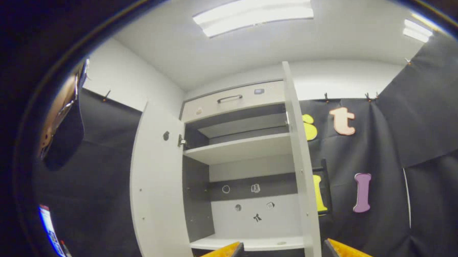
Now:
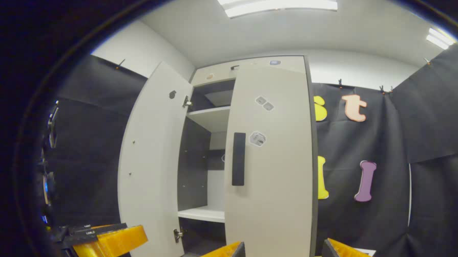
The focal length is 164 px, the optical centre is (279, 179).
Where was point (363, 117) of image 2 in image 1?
[352, 129]
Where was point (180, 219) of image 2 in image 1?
[193, 250]
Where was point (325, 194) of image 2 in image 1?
[324, 210]
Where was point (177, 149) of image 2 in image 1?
[179, 186]
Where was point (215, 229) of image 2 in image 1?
hidden
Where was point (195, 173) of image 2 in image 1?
[200, 206]
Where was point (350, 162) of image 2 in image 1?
[345, 176]
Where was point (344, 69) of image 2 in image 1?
[329, 80]
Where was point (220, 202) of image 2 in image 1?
[226, 230]
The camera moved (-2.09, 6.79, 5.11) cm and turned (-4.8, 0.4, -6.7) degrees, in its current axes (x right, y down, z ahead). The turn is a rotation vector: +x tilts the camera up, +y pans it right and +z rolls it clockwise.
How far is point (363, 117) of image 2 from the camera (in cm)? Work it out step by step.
Same point in image 1: (352, 129)
Lens distortion: too large to triangulate
Depth by eye ≈ 97.2 cm
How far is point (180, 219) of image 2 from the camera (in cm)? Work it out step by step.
Same point in image 1: (193, 250)
Lens distortion: too large to triangulate
Depth by eye ≈ 56.1 cm
